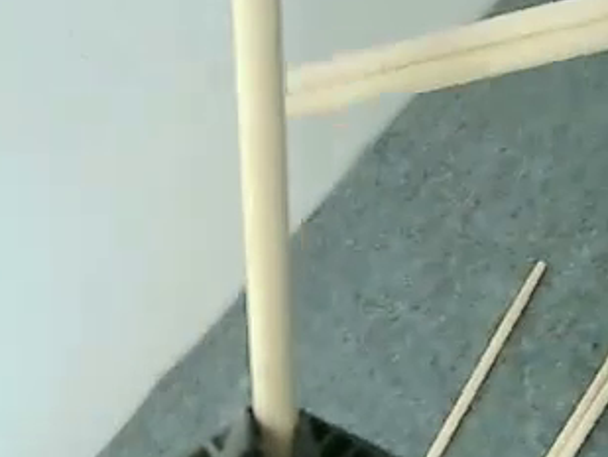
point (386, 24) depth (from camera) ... 48.5 cm
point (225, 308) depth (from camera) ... 53.9 cm
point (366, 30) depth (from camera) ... 48.1 cm
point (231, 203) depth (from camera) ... 50.0 cm
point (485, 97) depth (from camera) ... 50.2 cm
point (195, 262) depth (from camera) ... 51.2 cm
